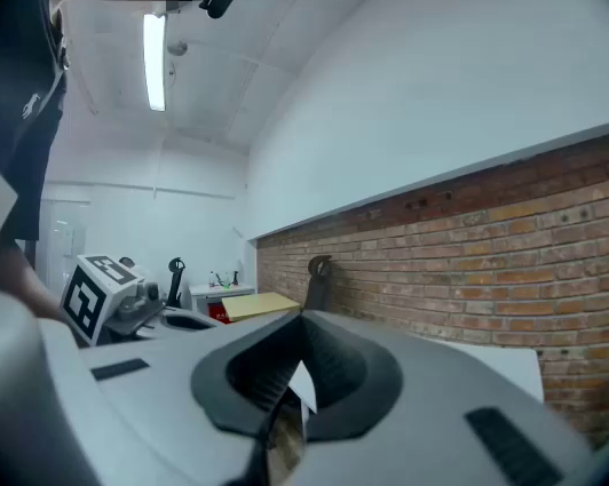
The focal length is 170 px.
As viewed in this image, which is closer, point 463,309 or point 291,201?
point 463,309

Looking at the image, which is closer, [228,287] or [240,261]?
[228,287]

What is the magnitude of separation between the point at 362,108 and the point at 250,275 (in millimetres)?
2308

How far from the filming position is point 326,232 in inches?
49.48

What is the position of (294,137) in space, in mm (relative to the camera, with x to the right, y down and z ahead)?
(-94, -955, 1408)

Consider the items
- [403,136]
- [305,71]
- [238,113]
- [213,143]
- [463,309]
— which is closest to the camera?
[463,309]

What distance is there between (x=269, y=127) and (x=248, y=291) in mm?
2129

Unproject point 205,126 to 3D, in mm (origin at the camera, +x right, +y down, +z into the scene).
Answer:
(-1508, -1721, 2072)

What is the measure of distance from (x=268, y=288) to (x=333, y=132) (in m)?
1.80

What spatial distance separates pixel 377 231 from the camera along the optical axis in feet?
2.97

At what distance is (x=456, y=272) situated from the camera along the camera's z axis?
569 mm

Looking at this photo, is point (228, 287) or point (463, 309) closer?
point (463, 309)

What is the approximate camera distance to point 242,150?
2604 millimetres

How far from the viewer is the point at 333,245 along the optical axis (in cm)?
119.2

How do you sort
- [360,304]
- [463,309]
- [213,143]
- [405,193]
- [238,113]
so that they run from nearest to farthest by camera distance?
[463,309], [405,193], [360,304], [238,113], [213,143]

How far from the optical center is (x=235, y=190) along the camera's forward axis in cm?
247.3

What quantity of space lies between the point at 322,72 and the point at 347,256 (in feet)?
5.08

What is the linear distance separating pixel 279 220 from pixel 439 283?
129.9 cm

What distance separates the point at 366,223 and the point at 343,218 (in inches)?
7.45

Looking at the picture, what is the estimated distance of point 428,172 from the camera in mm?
547

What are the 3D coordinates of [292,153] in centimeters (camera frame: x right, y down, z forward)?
(-11.1, -79.3, 142.1)

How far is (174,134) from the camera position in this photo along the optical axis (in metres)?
1.98

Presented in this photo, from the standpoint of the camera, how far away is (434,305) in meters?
0.63
